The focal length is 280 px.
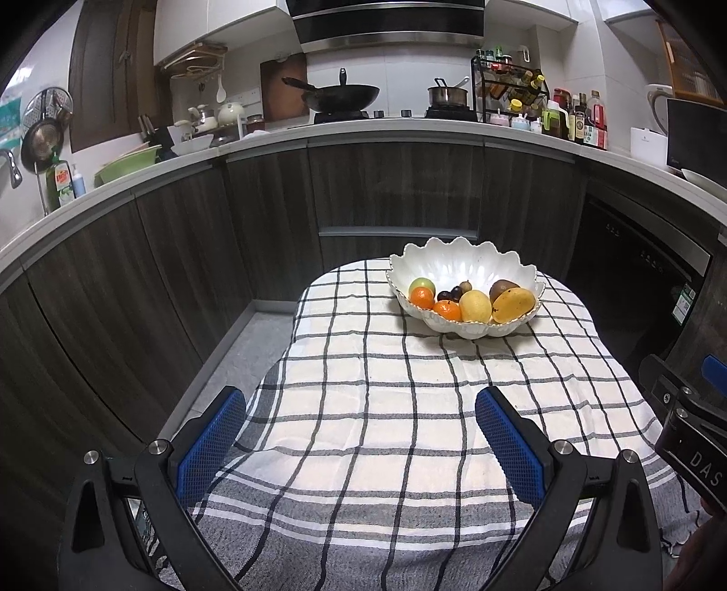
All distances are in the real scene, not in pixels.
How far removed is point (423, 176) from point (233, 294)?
894mm

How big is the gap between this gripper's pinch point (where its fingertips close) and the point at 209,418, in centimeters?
7.2

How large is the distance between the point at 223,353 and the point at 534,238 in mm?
1319

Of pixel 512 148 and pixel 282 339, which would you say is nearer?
pixel 512 148

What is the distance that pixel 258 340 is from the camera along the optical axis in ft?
3.892

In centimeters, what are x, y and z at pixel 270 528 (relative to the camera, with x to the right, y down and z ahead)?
(-8.5, 20.6, 19.4)

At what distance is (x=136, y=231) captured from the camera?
580 millimetres

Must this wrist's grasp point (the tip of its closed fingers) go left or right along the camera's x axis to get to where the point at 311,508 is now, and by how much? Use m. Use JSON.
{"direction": "left", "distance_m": 0.048}

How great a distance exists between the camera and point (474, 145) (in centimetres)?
73.9

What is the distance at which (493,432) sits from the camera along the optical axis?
0.089 m

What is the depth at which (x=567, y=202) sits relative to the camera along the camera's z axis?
2.476ft

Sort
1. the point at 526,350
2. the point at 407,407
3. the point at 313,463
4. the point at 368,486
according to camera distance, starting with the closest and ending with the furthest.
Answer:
the point at 368,486
the point at 313,463
the point at 407,407
the point at 526,350

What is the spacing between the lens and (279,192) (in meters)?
0.950

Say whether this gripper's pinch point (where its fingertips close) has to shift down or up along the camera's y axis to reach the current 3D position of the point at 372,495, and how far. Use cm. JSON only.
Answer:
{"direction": "down", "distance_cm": 15.4}

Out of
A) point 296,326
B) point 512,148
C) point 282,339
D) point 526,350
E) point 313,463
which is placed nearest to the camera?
point 313,463

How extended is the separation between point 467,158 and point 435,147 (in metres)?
0.109

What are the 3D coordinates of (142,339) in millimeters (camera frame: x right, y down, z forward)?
(-643, 91, 638)

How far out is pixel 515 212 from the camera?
32.86 inches

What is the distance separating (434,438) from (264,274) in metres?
1.078

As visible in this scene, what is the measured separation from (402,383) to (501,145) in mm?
827

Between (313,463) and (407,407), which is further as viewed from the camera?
(407,407)

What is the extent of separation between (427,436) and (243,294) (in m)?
1.114

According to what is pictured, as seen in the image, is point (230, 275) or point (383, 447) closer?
point (383, 447)

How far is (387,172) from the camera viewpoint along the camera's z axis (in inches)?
33.62

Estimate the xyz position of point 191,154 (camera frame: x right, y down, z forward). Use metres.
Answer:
(-0.577, -0.528, 0.724)

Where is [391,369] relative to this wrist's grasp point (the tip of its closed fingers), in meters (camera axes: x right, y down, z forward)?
(0.044, 0.050, 0.254)

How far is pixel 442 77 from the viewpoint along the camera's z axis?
988mm
